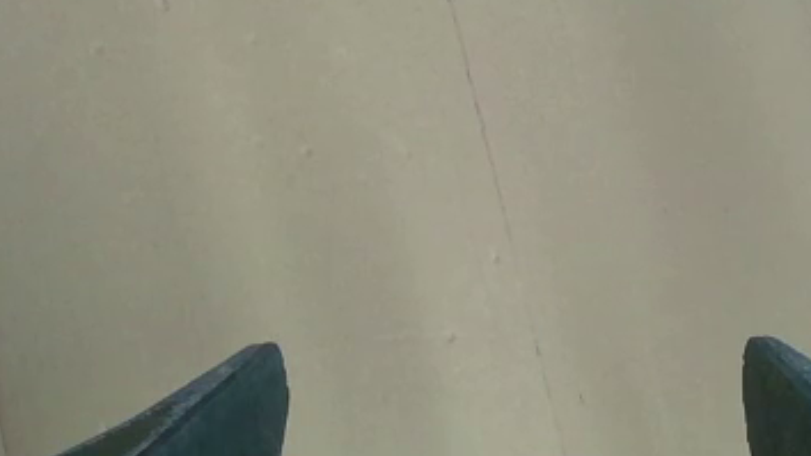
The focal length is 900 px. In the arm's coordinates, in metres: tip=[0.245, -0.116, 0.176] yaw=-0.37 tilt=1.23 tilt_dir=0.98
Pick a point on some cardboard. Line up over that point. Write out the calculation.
Cardboard: pixel (514, 186)
Going straight down, the gripper lands at: (228, 430)
Error right in the image ≈ 0.107 m
Error up in the image ≈ 0.101 m
Image right, in the arm's axes = (cos(yaw), sin(yaw)) = (cos(-0.37), sin(-0.37)) = (0.932, -0.362)
Image up, in the arm's axes = (-sin(yaw), cos(yaw)) = (0.362, 0.932)
Move = error right × image right + error up × image up = 0.107 × (0.932, -0.362) + 0.101 × (0.362, 0.932) = (0.136, 0.055) m
New position = tip + move = (0.245, -0.116) + (0.136, 0.055) = (0.381, -0.061) m
Distance to move = √(0.136² + 0.055²) = 0.147 m
Lined up to begin with (within 0.02 m)? 0.147 ≥ 0.02, so no
